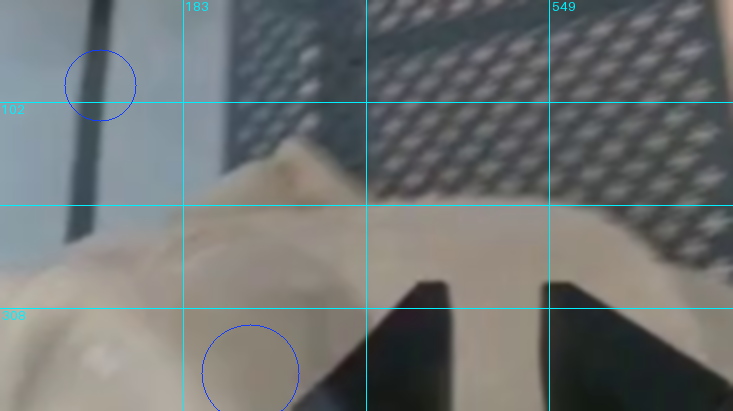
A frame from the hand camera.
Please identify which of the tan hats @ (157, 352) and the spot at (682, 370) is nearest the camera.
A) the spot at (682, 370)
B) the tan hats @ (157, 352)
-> A
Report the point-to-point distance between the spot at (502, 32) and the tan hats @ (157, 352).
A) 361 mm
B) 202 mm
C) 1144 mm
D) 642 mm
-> B
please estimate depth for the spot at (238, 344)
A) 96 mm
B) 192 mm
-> B
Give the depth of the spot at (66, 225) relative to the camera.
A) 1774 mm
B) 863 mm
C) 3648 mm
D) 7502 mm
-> A
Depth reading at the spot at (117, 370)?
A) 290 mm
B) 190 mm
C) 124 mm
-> B
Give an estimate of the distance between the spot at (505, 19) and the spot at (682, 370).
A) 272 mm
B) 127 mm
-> A
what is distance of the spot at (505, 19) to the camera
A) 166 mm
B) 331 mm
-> B
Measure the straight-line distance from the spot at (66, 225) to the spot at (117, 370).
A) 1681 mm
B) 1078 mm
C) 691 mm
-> A
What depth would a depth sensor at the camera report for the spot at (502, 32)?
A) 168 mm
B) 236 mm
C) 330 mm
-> C
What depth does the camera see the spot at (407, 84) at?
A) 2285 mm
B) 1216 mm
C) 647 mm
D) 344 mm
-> D
